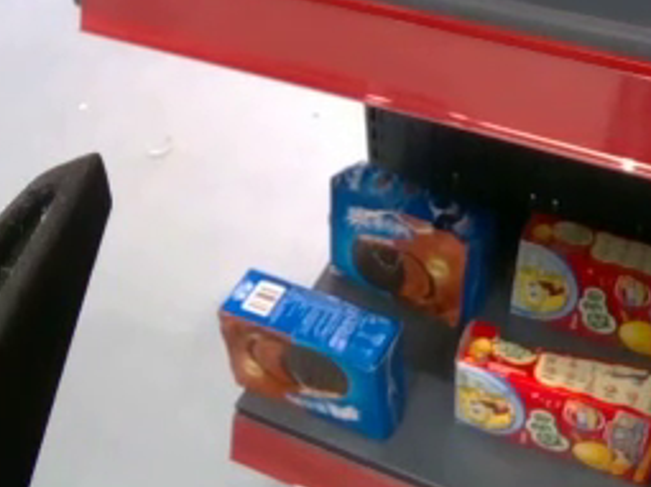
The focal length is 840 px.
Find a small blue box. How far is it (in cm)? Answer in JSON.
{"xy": [310, 348], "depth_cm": 58.7}
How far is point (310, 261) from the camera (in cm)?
146.3
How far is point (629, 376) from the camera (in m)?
0.56
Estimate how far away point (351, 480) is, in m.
0.62
